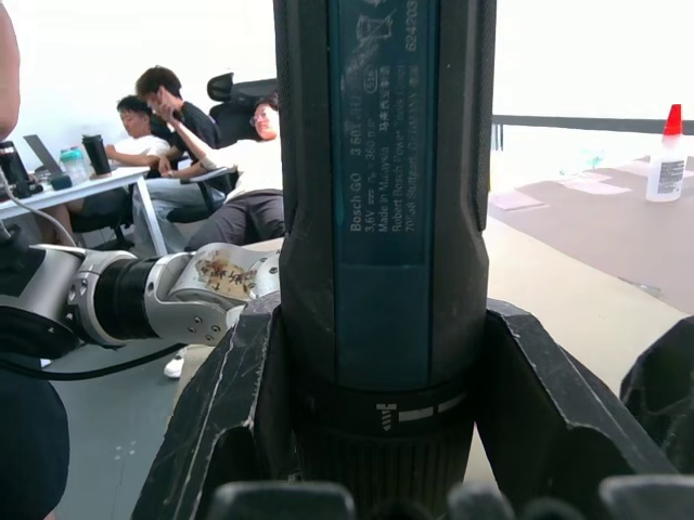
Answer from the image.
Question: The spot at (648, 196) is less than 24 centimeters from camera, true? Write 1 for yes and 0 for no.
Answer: 0

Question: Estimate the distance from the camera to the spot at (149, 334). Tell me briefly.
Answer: Depth: 27.9 centimeters.

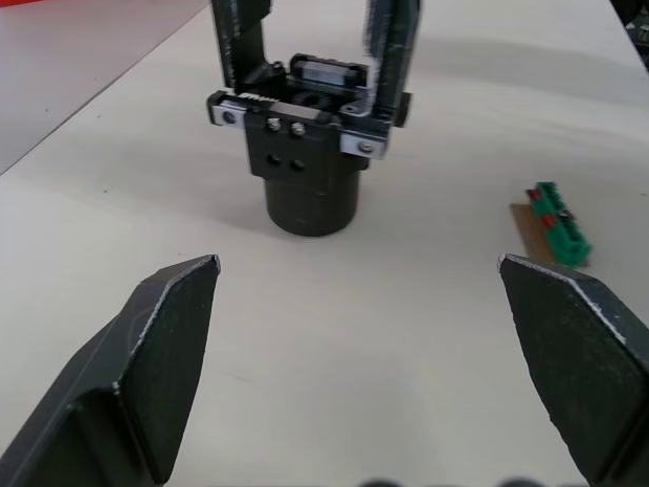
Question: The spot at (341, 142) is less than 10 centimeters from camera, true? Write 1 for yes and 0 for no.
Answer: 0

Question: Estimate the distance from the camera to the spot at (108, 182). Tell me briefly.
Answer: Depth: 22.8 centimeters.

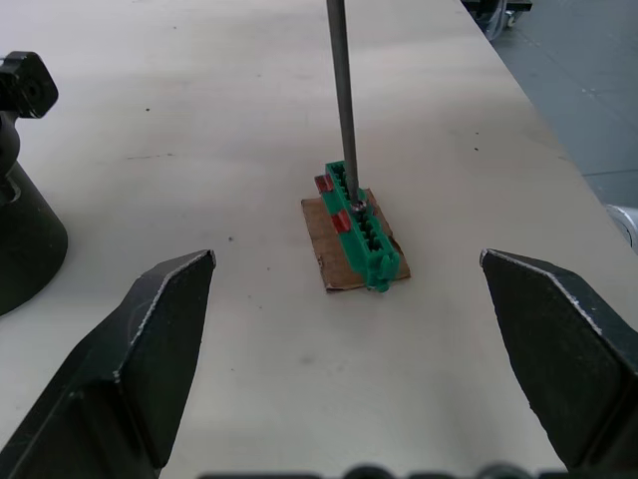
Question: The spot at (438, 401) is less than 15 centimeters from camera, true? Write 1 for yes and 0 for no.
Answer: 1

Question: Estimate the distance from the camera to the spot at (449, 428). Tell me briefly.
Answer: Depth: 9.9 centimeters.

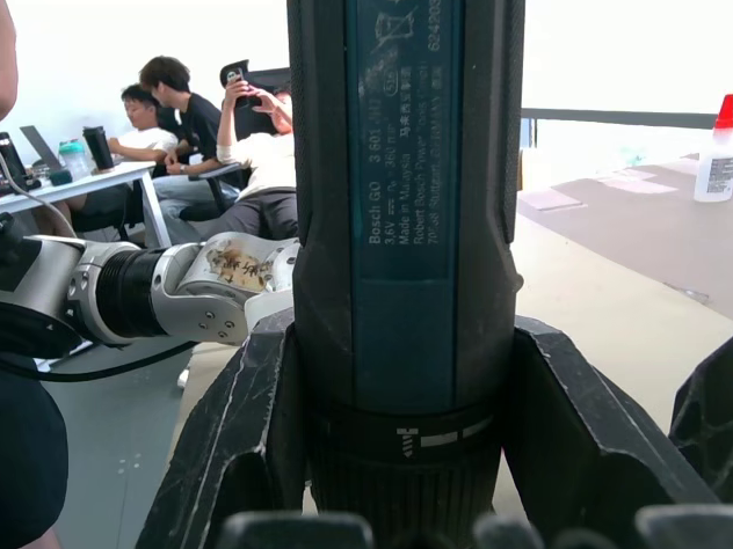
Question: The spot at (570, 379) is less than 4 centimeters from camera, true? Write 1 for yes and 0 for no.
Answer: 0

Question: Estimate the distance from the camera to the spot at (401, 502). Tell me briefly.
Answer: Depth: 7.6 centimeters.

